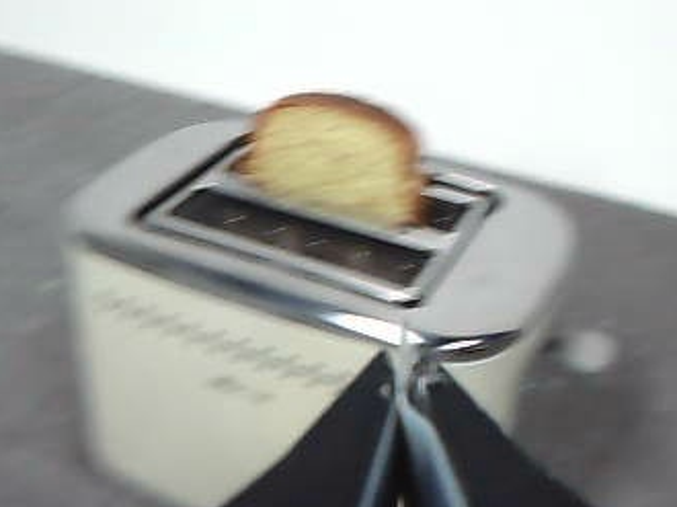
Sweeping sideways from the photo's centre, which direction gets you to the toaster at (230, 304) before you hit the edge, right or left?
a) right
b) left
Answer: b
If this photo were mirrored by mistake, on which side of the bread at (335, 154) would the toaster at (230, 304) appear, right or left?
a) left
b) right
Answer: b
